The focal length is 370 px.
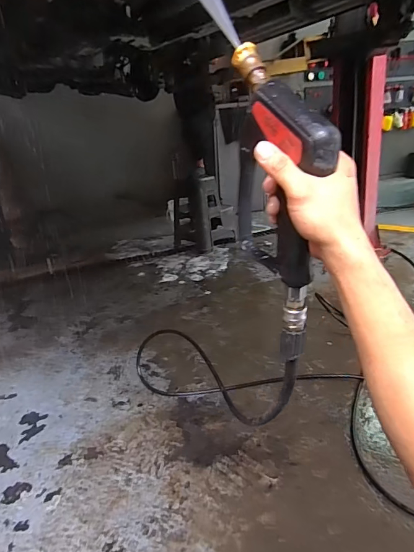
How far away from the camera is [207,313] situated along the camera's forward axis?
2.04 metres

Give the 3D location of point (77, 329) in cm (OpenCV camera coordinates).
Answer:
(-70.9, 29.3, 201.0)

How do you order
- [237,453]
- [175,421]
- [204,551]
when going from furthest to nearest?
[175,421]
[237,453]
[204,551]

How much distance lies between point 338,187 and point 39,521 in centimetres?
120.2

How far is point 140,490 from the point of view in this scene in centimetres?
110.5

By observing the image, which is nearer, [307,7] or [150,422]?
[150,422]

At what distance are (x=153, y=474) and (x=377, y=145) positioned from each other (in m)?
2.18

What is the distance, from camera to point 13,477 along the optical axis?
1.18 metres

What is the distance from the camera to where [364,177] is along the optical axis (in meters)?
2.36

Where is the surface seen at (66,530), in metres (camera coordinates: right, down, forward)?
(-0.385, 0.698, 1.011)

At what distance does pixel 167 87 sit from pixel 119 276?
137.0cm

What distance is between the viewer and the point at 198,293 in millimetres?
2289

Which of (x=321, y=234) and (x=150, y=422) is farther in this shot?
(x=150, y=422)

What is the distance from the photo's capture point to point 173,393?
4.897 feet

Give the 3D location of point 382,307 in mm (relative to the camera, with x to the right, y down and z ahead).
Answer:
(155, 28, 326)

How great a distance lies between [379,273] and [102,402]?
138.4 centimetres

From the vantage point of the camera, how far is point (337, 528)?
949 millimetres

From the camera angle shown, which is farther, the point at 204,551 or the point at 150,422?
the point at 150,422

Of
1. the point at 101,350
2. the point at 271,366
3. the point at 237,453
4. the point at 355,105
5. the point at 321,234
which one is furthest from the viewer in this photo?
the point at 355,105

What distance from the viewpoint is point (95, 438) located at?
1.31 metres

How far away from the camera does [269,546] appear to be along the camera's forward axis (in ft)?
3.05

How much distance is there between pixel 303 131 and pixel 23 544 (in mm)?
1220

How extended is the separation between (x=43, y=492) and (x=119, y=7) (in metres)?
1.91
